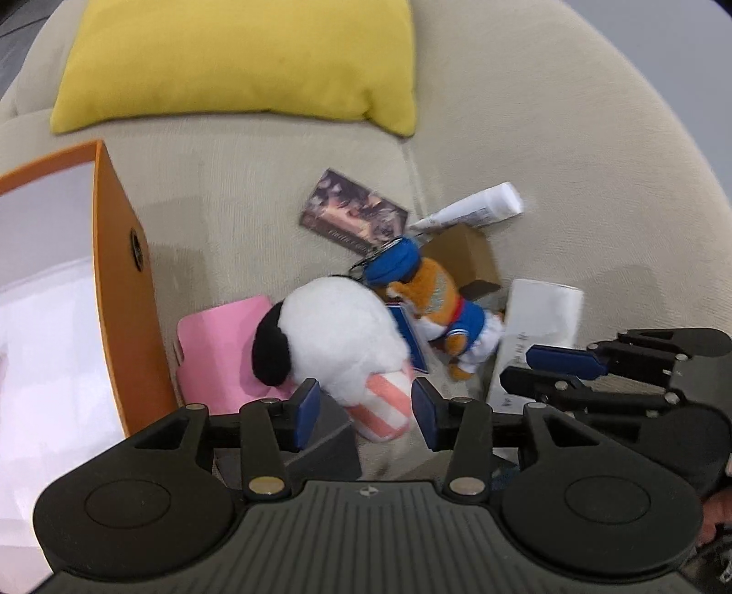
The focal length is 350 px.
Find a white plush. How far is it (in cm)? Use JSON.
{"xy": [341, 332], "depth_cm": 18.1}
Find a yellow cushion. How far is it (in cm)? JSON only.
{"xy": [319, 58], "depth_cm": 27.5}
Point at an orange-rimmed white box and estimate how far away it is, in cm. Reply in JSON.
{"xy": [85, 376], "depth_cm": 16.6}
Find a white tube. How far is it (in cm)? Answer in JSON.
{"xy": [499, 203], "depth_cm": 27.2}
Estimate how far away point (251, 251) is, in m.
0.257
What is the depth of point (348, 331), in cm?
18.4
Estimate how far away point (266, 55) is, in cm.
25.0
